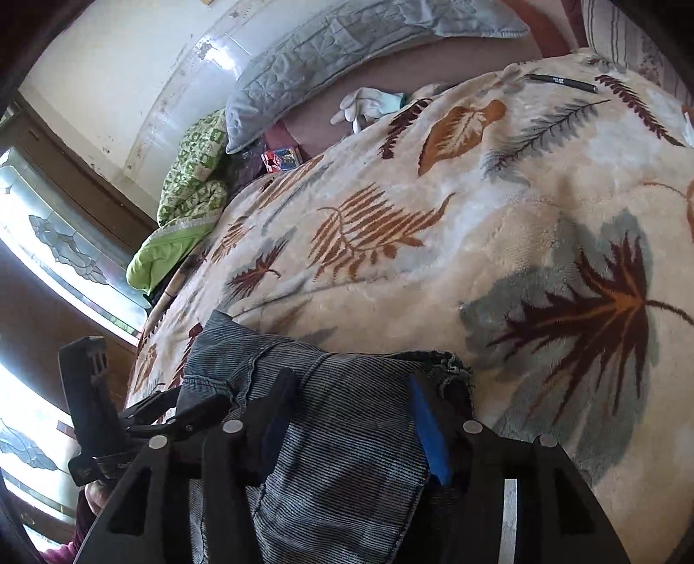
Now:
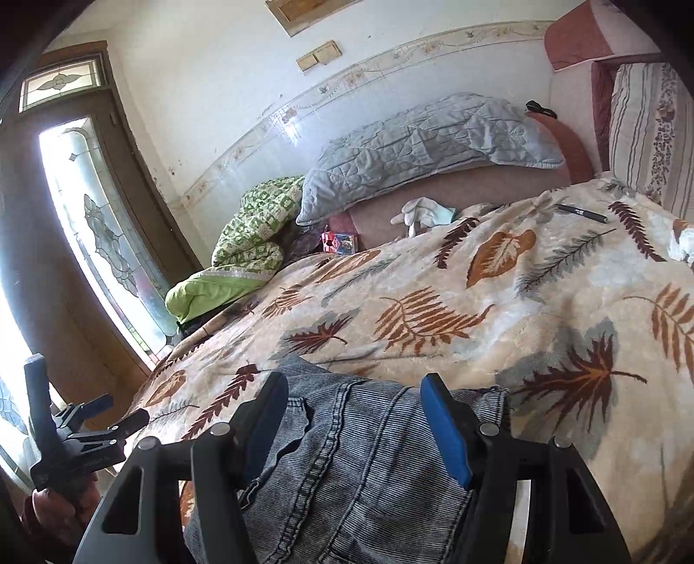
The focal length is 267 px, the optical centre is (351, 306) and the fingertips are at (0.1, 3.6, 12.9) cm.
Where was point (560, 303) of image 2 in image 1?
[553, 184]
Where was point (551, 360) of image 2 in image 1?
[551, 281]
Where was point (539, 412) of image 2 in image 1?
[536, 376]
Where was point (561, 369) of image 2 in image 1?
[570, 297]
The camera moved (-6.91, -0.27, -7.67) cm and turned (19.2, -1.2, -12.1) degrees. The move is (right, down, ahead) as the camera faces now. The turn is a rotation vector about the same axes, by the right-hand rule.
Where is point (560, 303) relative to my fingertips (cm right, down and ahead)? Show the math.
Match in image 1: (553, 184)
Lens distortion: too large to triangulate
Depth by eye ≈ 22.0 cm
Right of the camera ≈ 22.2 cm
Down from the camera ≈ -0.3 cm
Offset = (right, down, depth) − fingertips = (22.2, -0.3, 22.0) − (0.1, 3.6, 12.9) = (22.1, -3.9, 9.1) cm
Between the fingers? no
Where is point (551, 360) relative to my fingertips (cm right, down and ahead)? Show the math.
Match in image 1: (551, 281)
Lens distortion: too large to triangulate
Depth by eye ≈ 17.4 cm
Right of the camera ≈ 16.7 cm
Down from the camera ≈ 4.5 cm
Offset = (right, down, depth) − fingertips = (16.7, 4.5, 17.4) − (0.1, 3.6, 12.9) = (16.6, 0.9, 4.5) cm
Between the fingers? no
